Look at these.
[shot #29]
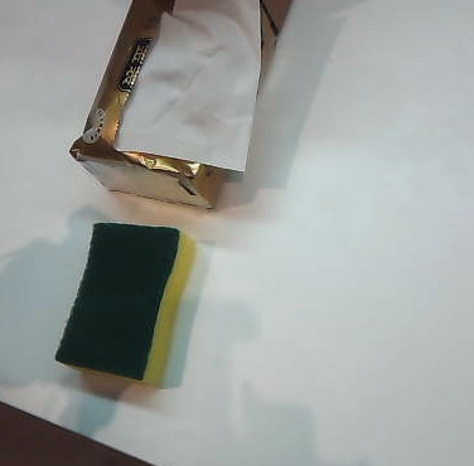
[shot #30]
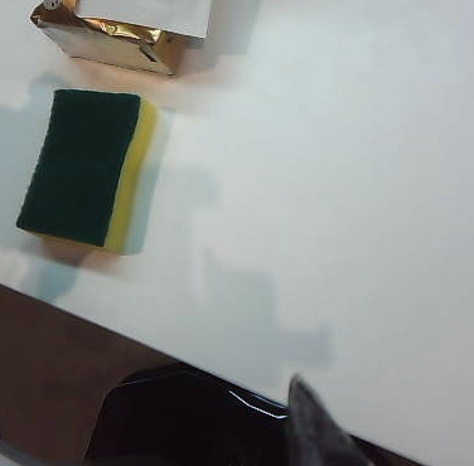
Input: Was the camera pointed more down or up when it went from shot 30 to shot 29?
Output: up
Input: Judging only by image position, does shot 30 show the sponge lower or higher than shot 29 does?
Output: higher
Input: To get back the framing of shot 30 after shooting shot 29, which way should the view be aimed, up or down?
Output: down
